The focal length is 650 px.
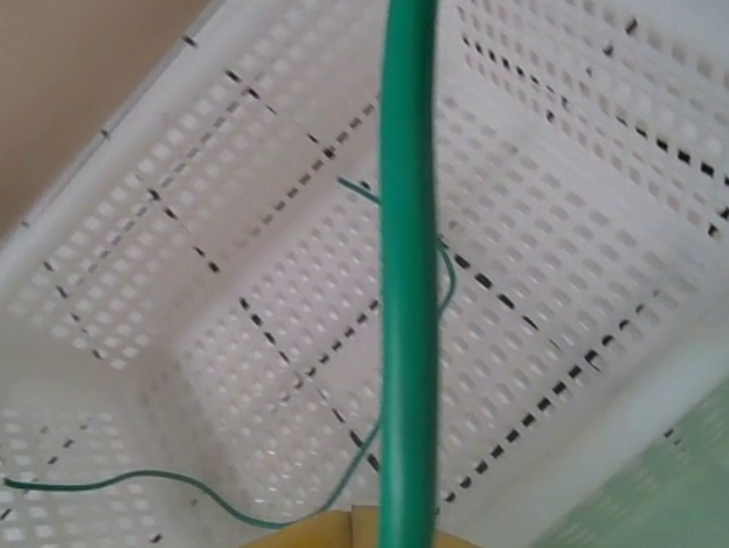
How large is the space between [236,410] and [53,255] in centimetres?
12.6

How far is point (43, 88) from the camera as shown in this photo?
544mm

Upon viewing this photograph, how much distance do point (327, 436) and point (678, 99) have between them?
0.210 meters

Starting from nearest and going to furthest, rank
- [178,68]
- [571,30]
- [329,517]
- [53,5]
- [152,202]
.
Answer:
[329,517]
[571,30]
[178,68]
[152,202]
[53,5]

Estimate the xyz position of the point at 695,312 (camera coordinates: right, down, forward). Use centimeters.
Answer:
(13.2, 1.6, 26.5)

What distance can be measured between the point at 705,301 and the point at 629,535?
0.317ft

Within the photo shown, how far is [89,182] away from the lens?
32.3 cm

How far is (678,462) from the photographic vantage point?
0.763ft

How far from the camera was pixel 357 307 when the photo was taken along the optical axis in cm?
34.3

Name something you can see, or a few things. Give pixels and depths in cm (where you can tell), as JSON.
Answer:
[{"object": "white basket", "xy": [108, 256], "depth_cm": 35.2}, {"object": "green cable", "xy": [404, 233]}]

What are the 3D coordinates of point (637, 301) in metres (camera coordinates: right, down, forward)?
(0.115, 0.012, 0.280)

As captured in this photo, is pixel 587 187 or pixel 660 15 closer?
pixel 660 15

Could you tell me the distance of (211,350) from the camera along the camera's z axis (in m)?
0.376

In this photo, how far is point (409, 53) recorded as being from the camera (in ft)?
0.184

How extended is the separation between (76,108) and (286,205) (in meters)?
0.290

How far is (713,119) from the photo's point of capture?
0.751 feet

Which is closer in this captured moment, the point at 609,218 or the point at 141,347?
the point at 609,218

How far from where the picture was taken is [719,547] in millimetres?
234
